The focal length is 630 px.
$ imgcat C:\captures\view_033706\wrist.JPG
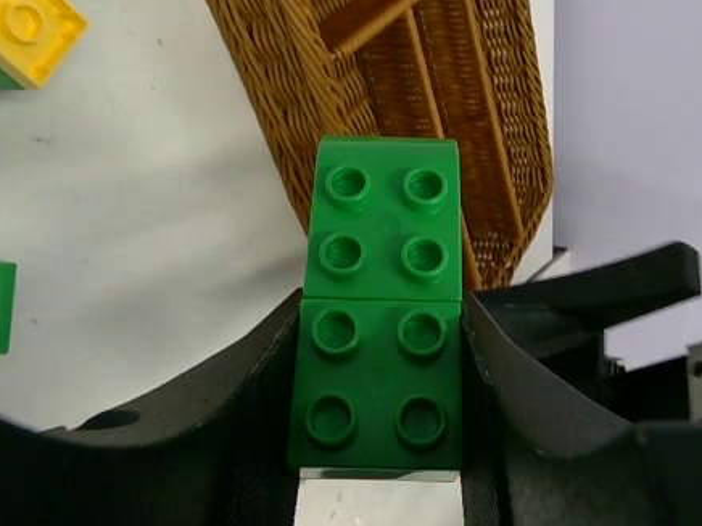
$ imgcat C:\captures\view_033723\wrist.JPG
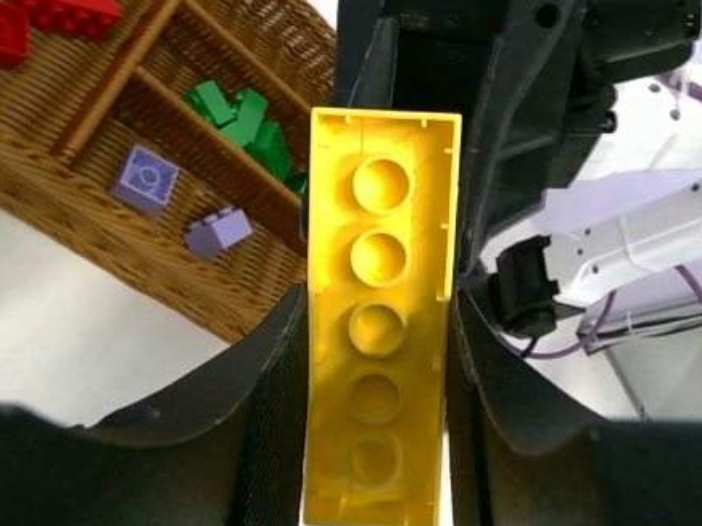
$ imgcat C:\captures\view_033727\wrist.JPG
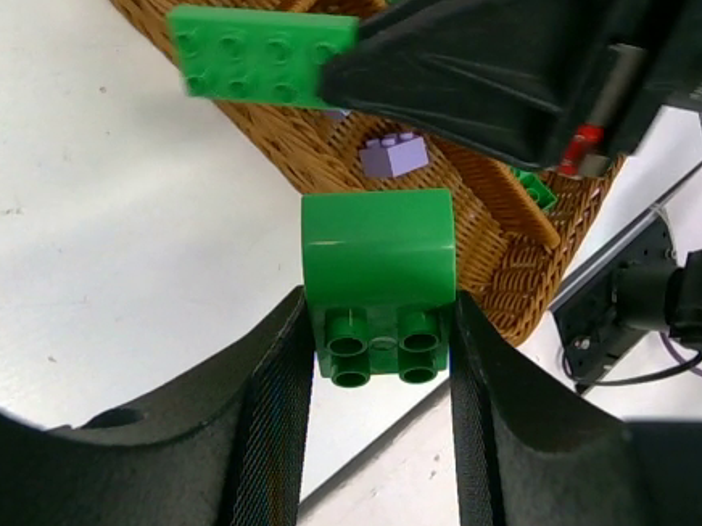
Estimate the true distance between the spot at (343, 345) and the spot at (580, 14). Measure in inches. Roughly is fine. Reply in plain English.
The actual distance between the spot at (343, 345) and the spot at (580, 14) is close to 5 in.
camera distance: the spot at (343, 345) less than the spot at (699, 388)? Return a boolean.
true
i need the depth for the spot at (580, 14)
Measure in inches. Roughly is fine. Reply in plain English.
The camera sees the spot at (580, 14) at a depth of 7 in.
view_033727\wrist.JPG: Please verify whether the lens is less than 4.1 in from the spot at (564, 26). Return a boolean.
false
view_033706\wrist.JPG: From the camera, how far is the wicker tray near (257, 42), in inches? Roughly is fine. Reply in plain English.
The estimated depth of the wicker tray near (257, 42) from the camera is 13 in.
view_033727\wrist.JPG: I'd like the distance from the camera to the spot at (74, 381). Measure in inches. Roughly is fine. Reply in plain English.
Measured from the camera, the spot at (74, 381) is 14 in away.
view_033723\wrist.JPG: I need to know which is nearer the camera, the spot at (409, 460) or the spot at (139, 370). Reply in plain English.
Of the two, the spot at (409, 460) and the spot at (139, 370), the one nearest the camera is the spot at (409, 460).
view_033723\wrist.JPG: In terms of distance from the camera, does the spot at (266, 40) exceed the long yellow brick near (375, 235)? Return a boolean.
true
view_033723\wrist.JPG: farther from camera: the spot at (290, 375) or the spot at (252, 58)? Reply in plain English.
Ranking the spot at (290, 375) and the spot at (252, 58) by depth, the farther comes out as the spot at (252, 58).
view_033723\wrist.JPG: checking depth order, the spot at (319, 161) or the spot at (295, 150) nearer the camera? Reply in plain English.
When the spot at (319, 161) and the spot at (295, 150) are compared by distance to the camera, the closer is the spot at (319, 161).
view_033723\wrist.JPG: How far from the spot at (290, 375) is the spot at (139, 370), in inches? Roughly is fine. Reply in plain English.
As the crow flies, the spot at (139, 370) to the spot at (290, 375) is 13 in.
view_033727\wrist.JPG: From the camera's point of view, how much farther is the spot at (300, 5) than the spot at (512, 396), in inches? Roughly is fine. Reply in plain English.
From the viewpoint, the spot at (300, 5) is farther than the spot at (512, 396) by approximately 10 in.
